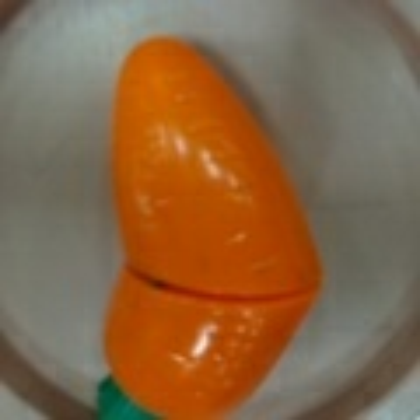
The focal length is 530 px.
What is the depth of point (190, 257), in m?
0.08
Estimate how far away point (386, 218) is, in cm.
11.4
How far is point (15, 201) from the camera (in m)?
0.12
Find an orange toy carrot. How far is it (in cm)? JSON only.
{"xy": [222, 271], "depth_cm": 8.3}
